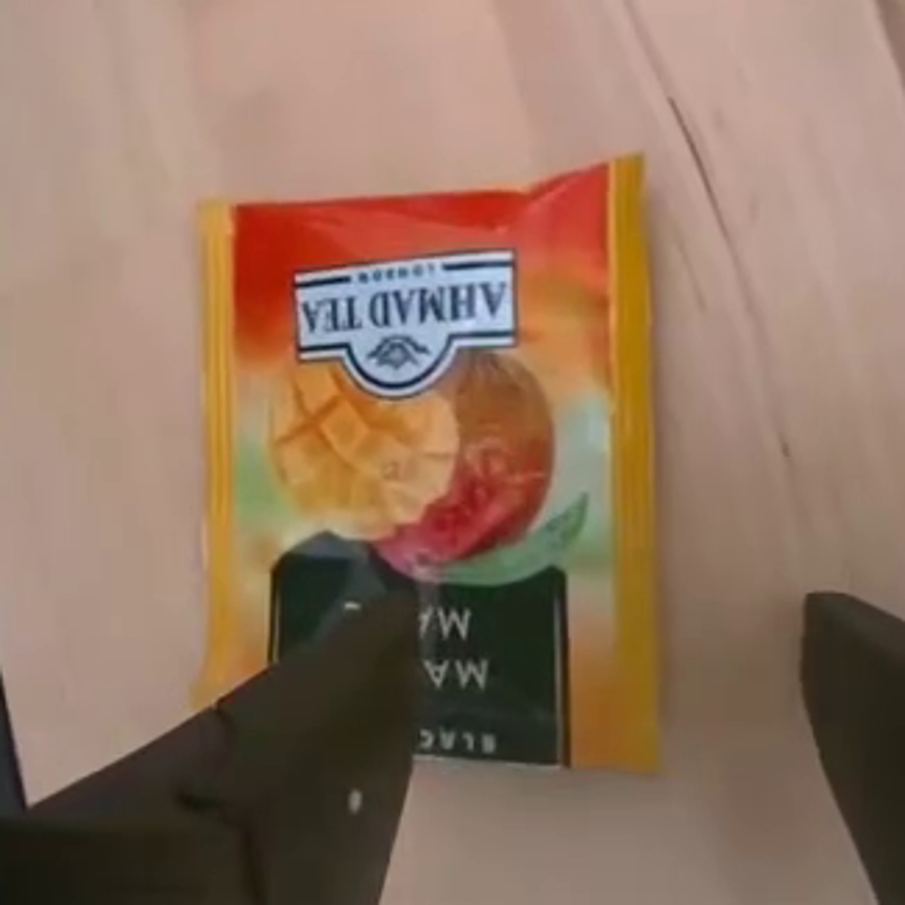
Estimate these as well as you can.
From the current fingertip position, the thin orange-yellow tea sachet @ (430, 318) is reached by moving 2.4 centimeters left, 3.5 centimeters up and 1.4 centimeters forward.
